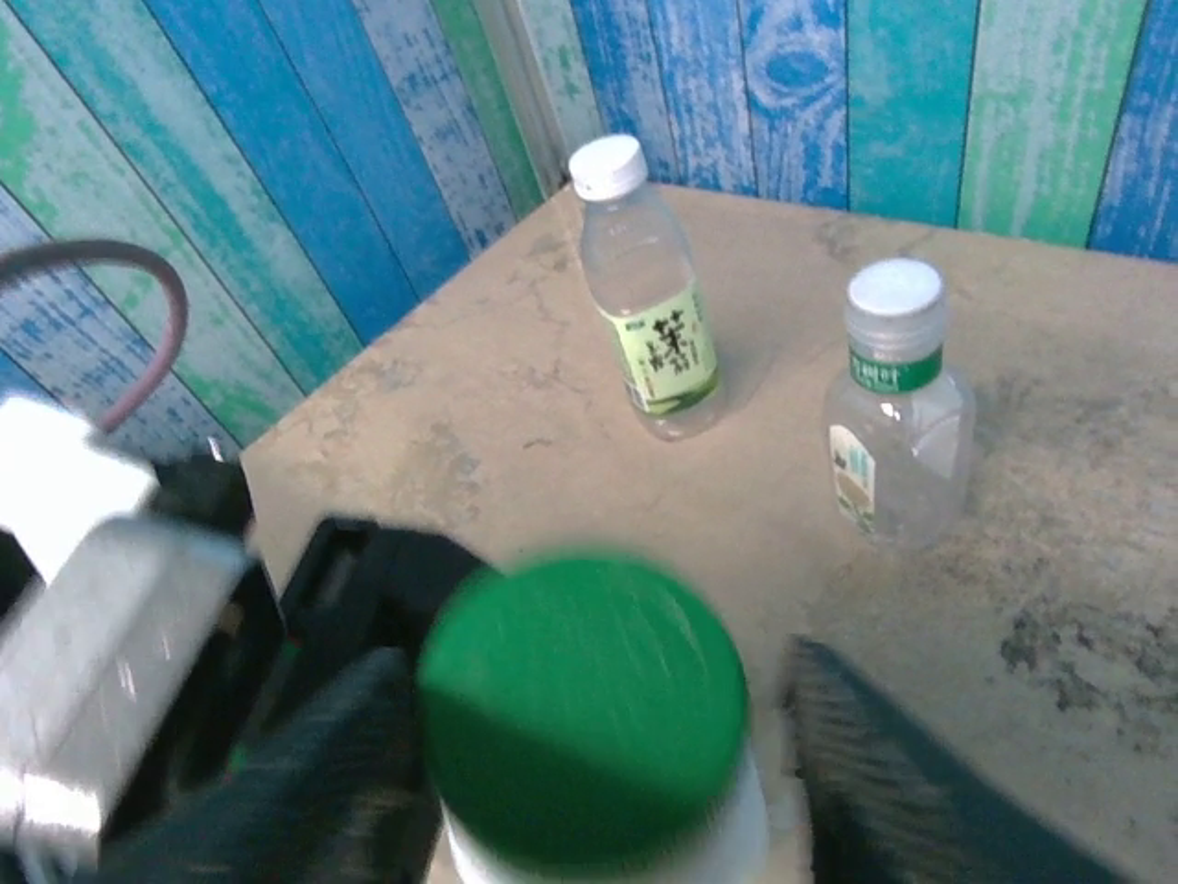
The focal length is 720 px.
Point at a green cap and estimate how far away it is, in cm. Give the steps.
Pixel: (582, 689)
Edges: (423, 732), (745, 699)
Size in the image = √((745 - 423)² + (732 - 699)²) = 324 px
Physical size ≈ 3.7 cm
Distance from the camera = focal length · physical size / size in the image = 720 · 3.7 / 324 = 8.2 cm
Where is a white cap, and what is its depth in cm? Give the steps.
Pixel: (608, 170)
Edges: (573, 180), (643, 156)
Size in the image = √((643 - 573)² + (180 - 156)²) = 74 px
Physical size ≈ 3.8 cm
Distance from the camera = focal length · physical size / size in the image = 720 · 3.8 / 74 = 37.0 cm
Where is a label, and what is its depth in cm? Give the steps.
Pixel: (665, 341)
Edges: (622, 368), (711, 339)
Size in the image = √((711 - 622)² + (368 - 339)²) = 94 px
Physical size ≈ 5.9 cm
Distance from the camera = focal length · physical size / size in the image = 720 · 5.9 / 94 = 45.2 cm
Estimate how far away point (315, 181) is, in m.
0.68
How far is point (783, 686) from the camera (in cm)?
36.6
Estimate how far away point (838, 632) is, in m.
0.38
